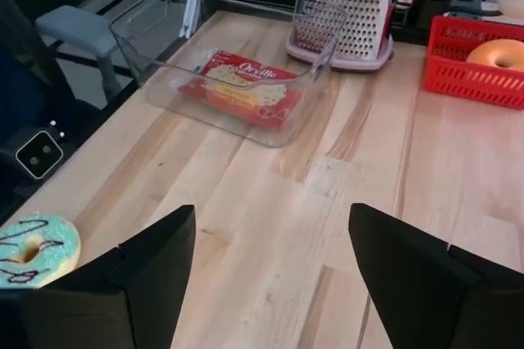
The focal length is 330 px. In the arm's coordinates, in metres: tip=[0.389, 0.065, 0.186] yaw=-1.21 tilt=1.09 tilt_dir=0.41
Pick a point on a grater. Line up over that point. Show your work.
Grater: pixel (346, 25)
Going straight down, the gripper lands: below the image
Offset right in the image ≈ 0.110 m
Offset up in the image ≈ 0.376 m
Image right, in the arm's axes = (cos(yaw), sin(yaw)) = (cos(-1.21), sin(-1.21)) = (0.353, -0.936)
Image up, in the arm's axes = (-sin(yaw), cos(yaw)) = (0.936, 0.353)
Move = offset right × image right + offset up × image up = 0.110 × (0.353, -0.936) + 0.376 × (0.936, 0.353) = (0.391, 0.030) m
Target = tip + move = (0.389, 0.065) + (0.391, 0.030) = (0.780, 0.095) m
Distance to move = √(0.391² + 0.030²) = 0.392 m
Lined up to begin with (within 0.02 m)? 0.392 ≥ 0.02, so no
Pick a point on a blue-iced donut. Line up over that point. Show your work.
Blue-iced donut: pixel (29, 251)
Going straight down, the gripper lands: below the image
Offset right in the image ≈ -0.225 m
Offset up in the image ≈ 0.077 m
Image right, in the arm's axes = (cos(yaw), sin(yaw)) = (cos(-1.21), sin(-1.21)) = (0.353, -0.936)
Image up, in the arm's axes = (-sin(yaw), cos(yaw)) = (0.936, 0.353)
Move = offset right × image right + offset up × image up = -0.225 × (0.353, -0.936) + 0.077 × (0.936, 0.353) = (-0.007, 0.238) m
Target = tip + move = (0.389, 0.065) + (-0.007, 0.238) = (0.382, 0.303) m
Distance to move = √((-0.007)² + 0.238²) = 0.238 m
Lined up to begin with (within 0.02 m)? 0.238 ≥ 0.02, so no
